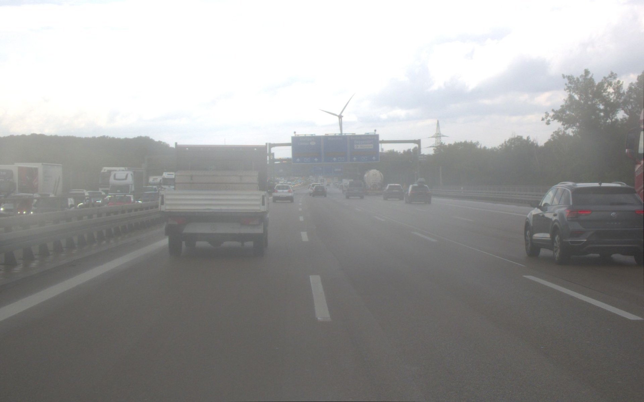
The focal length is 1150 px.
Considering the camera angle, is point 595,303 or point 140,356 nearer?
point 140,356

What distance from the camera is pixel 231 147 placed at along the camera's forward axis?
77.3 feet

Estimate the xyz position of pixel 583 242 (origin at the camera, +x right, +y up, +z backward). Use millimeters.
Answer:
(4584, -776, -19954)

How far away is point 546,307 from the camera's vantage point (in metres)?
14.0

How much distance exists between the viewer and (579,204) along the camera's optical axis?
19590 mm

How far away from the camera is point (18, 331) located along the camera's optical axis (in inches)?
453

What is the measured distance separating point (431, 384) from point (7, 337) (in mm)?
4523

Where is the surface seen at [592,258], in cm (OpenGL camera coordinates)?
(464, -104, -1957)

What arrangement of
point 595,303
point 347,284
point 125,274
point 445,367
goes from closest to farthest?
point 445,367 < point 595,303 < point 347,284 < point 125,274

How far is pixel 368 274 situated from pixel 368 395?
10306 mm

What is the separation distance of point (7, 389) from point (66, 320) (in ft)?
13.8

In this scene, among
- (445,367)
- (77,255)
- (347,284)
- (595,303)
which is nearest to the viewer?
(445,367)

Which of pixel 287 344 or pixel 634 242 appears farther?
pixel 634 242

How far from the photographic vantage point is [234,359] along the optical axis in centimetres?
971

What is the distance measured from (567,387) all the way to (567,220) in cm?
1145

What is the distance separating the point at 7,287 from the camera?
15983mm

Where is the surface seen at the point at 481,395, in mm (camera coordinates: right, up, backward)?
(1133, -1385, -8061)

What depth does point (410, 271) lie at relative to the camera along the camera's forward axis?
748 inches

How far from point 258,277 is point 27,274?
3521mm

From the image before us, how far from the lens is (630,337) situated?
11158 millimetres

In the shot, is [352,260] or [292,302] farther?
[352,260]

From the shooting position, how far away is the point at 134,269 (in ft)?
63.1

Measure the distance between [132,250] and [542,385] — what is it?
17354 mm
